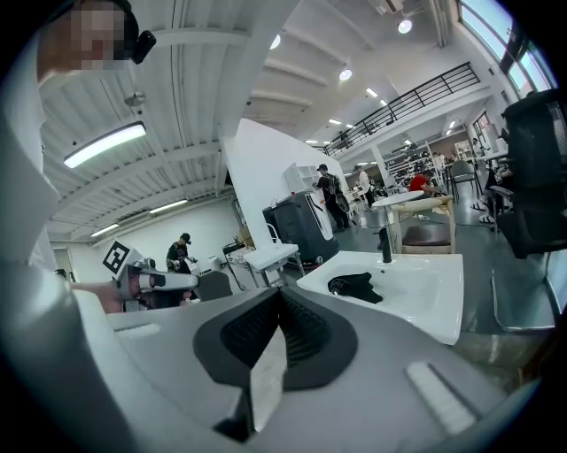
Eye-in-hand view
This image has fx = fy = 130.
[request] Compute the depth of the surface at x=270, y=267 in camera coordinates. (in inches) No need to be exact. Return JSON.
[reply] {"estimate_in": 53}
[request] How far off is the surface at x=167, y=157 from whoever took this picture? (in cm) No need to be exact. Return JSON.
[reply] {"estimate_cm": 179}
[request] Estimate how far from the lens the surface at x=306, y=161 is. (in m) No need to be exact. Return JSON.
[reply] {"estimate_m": 3.68}
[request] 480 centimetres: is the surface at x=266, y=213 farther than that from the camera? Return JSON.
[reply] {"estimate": false}
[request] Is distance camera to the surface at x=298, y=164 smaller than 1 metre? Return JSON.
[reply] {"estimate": false}
